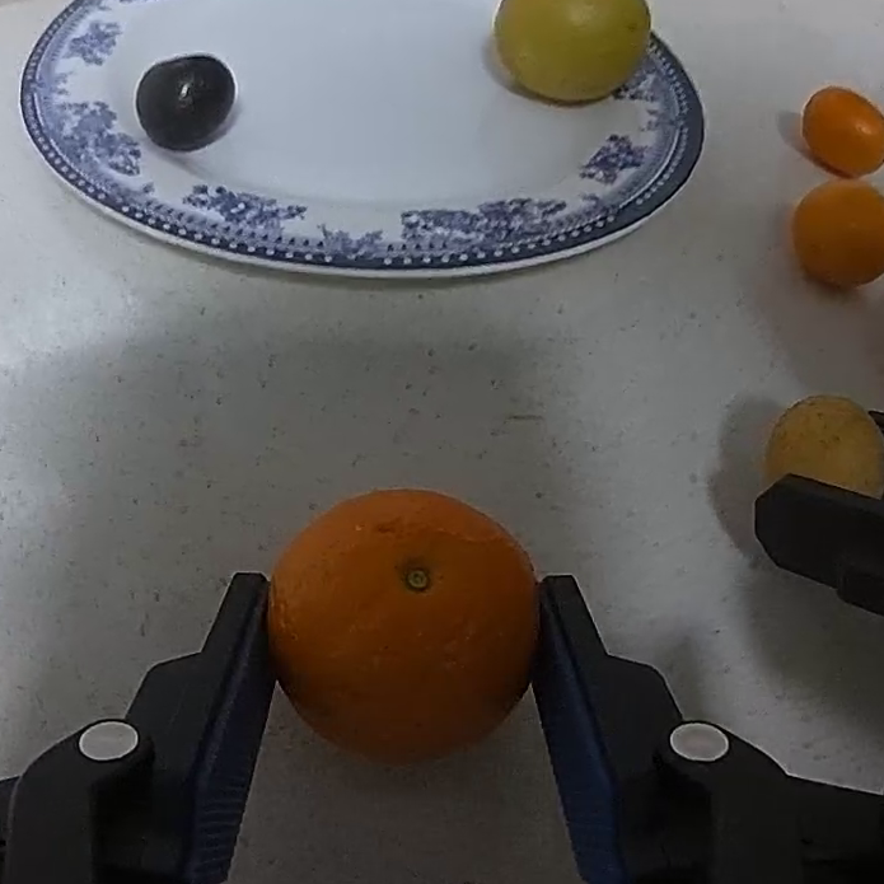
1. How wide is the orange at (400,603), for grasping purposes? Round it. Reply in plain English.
0.04m wide.
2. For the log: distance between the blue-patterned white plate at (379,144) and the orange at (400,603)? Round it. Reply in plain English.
It's about 0.15m.
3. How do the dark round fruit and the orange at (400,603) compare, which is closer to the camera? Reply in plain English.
The orange, by the look of it.
